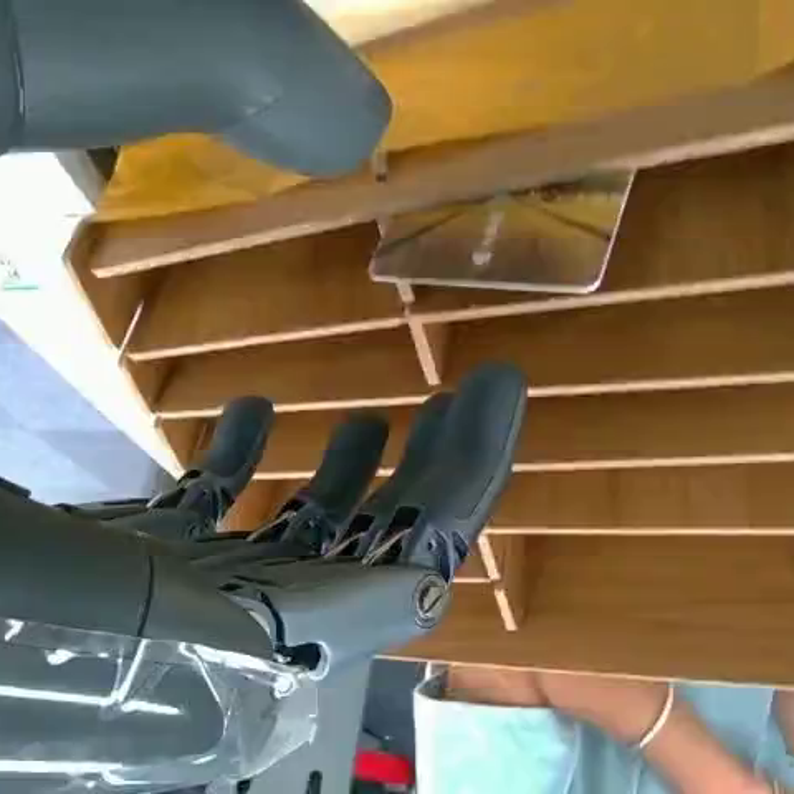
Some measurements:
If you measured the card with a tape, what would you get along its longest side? Roughly 57mm at its longest.
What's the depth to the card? 165mm from the camera.
